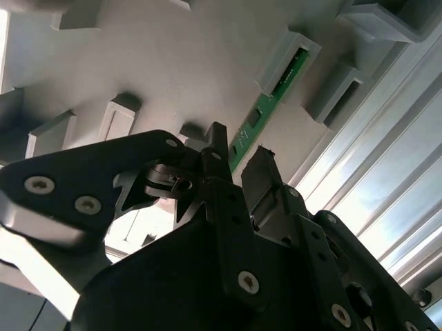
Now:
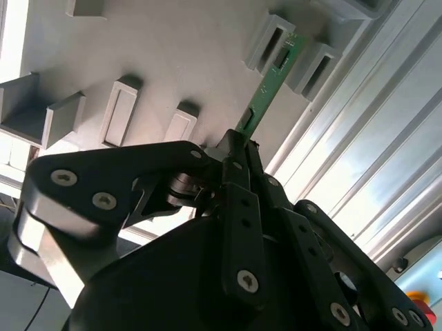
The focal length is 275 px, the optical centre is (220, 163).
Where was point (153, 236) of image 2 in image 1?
hidden
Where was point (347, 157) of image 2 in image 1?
[365, 185]
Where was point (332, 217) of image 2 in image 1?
hidden
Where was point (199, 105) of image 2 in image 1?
[204, 128]
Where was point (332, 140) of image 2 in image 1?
[351, 167]
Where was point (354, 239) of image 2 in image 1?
hidden
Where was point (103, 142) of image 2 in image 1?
hidden
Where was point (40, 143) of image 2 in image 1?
hidden
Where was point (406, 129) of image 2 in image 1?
[433, 158]
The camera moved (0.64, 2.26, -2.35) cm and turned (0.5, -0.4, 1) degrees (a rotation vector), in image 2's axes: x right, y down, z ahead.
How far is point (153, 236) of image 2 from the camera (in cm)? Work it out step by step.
Same point in image 1: hidden, so can't triangulate
Depth by eye ~ 29.0 cm
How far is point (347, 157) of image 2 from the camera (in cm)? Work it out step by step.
Same point in image 1: (365, 185)
Lens distortion: small
Without the rotation = (365, 185) rotated by (-0.5, 0.4, -1) degrees = (368, 185)
Shift in y = 185 - 157 = 28 px
Pixels from centre = 185 - 163 = 22 px
Depth = (focal length * move down - pixels from centre * move ahead) / shift = (275 * 2.26 - 22 * (-2.35)) / 28 = (621.5 - (-51.7)) / 28 = 673.2 / 28 = 24.0 cm
